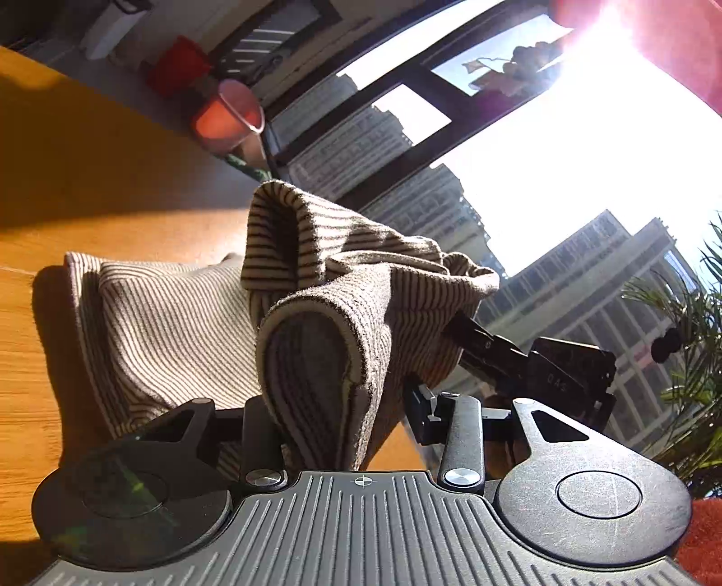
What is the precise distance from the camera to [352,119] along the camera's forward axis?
5.514 feet

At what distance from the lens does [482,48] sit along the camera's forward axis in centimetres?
137.2

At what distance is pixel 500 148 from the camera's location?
122.5cm

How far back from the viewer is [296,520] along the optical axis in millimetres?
50

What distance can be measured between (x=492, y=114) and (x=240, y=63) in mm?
1644

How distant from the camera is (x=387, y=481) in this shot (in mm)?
61

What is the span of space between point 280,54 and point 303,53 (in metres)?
0.155

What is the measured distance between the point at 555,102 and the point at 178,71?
192.4 cm

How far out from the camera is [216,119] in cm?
150.2

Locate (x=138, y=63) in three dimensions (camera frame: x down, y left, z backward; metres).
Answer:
(-1.310, 1.248, -1.212)

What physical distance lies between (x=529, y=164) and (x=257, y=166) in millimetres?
1420

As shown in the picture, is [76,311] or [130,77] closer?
[76,311]

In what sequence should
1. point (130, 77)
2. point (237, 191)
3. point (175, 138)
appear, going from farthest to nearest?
point (130, 77) → point (237, 191) → point (175, 138)

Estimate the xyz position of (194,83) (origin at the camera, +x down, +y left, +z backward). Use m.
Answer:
(-1.392, 1.083, -1.651)

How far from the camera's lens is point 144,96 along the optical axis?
1.246 m

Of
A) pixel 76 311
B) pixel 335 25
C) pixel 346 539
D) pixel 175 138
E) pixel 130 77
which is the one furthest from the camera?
pixel 335 25

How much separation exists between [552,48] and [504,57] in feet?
0.791

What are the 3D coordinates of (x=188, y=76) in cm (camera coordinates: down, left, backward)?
(-125.3, 97.9, -140.7)

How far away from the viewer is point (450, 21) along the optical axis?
1647mm

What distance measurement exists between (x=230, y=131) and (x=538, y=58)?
1.568 meters

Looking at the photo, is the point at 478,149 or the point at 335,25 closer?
the point at 478,149

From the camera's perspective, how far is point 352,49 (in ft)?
6.182

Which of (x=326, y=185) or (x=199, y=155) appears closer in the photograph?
(x=199, y=155)
